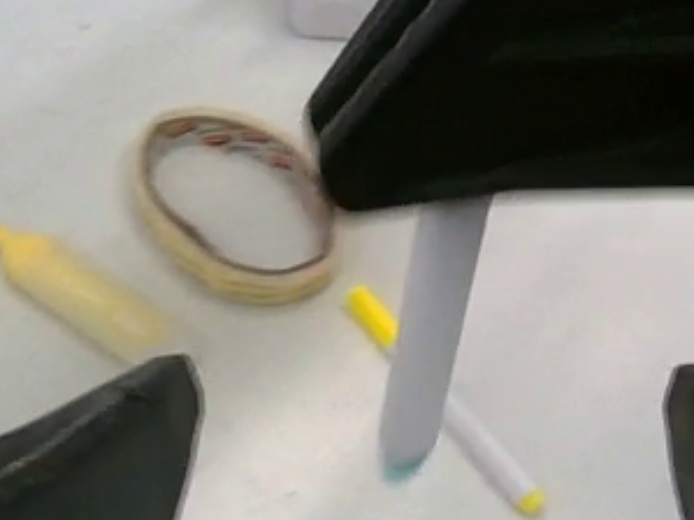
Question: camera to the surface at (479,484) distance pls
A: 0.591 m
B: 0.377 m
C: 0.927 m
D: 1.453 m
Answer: B

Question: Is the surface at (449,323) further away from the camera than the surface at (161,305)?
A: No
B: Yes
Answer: A

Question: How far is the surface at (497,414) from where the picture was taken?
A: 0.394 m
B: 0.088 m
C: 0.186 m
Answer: A

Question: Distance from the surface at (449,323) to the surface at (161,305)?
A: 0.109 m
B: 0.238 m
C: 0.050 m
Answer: B

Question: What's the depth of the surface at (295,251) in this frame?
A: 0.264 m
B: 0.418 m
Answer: B

